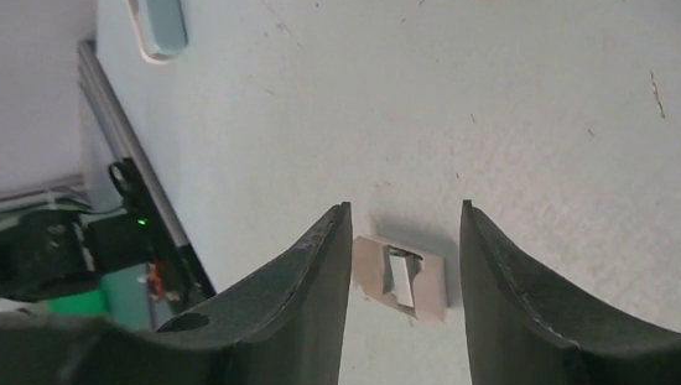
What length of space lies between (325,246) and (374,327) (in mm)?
232

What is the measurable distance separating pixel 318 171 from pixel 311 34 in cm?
8.4

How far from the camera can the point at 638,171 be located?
0.169 m

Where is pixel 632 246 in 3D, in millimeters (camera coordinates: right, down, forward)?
(102, 20, 178)

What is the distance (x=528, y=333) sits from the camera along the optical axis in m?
0.065

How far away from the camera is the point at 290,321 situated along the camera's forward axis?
7.5 cm

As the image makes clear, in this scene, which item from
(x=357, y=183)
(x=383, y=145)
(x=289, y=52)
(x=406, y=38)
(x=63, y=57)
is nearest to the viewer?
(x=406, y=38)

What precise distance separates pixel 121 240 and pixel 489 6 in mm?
537

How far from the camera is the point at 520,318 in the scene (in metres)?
0.073

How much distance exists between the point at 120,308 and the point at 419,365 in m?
0.794

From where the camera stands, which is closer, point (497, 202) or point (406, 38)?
point (497, 202)

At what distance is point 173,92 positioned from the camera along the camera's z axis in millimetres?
517

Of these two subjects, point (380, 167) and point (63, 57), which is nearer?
point (380, 167)

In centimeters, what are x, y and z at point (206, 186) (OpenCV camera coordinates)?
(-12.0, -0.6, 50.7)

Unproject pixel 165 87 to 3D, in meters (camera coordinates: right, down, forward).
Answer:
(-0.167, -0.102, 0.535)

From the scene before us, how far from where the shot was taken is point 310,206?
0.358 meters

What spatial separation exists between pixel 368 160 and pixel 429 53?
77mm

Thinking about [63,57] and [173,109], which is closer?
[173,109]

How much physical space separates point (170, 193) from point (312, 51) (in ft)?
1.124

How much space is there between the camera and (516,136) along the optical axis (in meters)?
0.207

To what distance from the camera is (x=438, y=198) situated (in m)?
0.254

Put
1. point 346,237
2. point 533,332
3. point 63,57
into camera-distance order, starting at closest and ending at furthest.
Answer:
point 533,332 → point 346,237 → point 63,57

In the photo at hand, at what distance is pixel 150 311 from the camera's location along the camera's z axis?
2.599 ft
